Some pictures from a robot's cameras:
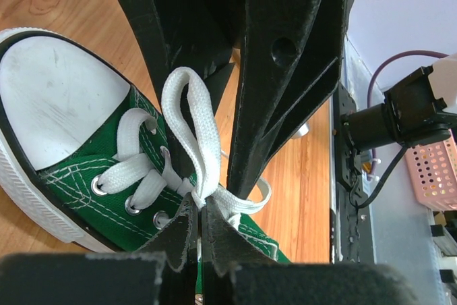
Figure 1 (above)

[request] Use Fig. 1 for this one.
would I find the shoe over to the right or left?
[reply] Left.
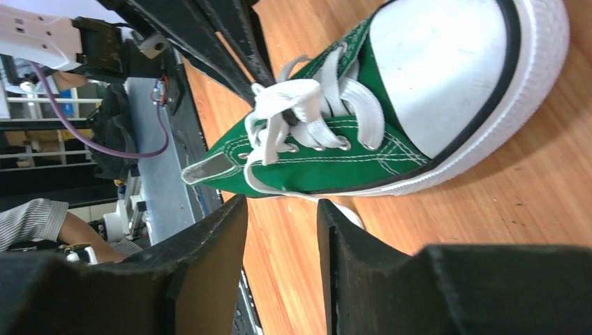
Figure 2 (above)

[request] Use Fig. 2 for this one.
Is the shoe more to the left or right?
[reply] Right.
